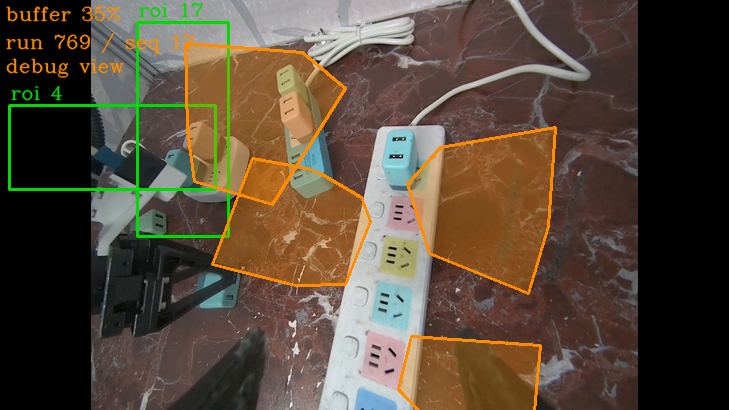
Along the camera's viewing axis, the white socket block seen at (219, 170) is 35 cm out.
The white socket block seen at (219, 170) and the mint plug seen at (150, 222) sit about 15 cm from each other.
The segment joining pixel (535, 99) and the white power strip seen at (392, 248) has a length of 23 cm.
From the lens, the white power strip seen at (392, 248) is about 23 cm away.
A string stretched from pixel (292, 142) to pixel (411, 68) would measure 20 cm.
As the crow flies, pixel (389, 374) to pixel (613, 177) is 27 cm.
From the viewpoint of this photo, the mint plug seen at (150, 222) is 36 cm away.
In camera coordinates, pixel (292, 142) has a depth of 32 cm.
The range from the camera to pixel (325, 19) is 46 cm.
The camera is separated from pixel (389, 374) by 20 cm.
